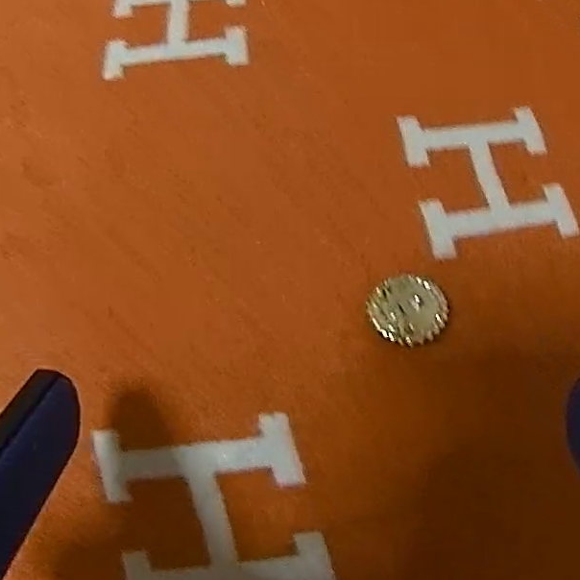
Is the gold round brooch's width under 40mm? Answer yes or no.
yes

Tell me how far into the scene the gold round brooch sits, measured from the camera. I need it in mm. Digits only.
142

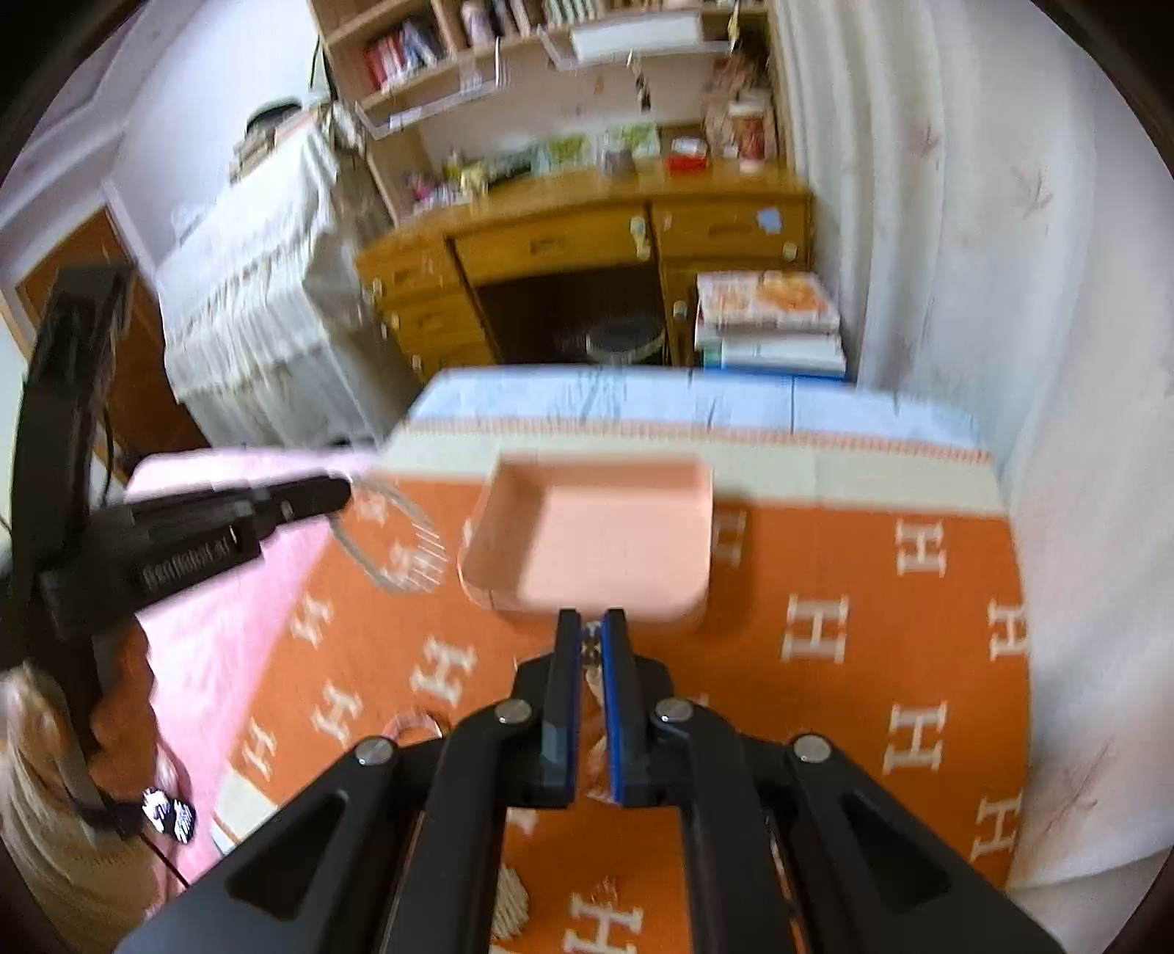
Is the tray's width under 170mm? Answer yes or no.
yes

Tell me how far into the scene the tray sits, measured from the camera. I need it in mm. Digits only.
362

